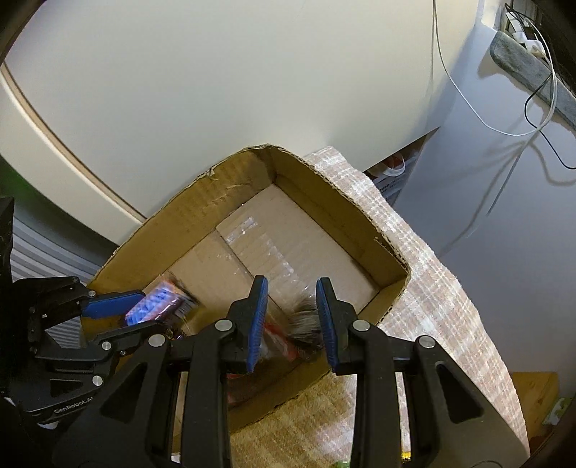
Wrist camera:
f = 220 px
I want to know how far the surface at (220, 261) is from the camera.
20 centimeters
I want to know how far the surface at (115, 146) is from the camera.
12 centimeters
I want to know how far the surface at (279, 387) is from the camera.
13 centimeters
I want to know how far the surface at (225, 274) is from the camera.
20 centimeters
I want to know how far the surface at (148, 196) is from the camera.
17 centimeters
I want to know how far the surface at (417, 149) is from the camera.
54 centimeters
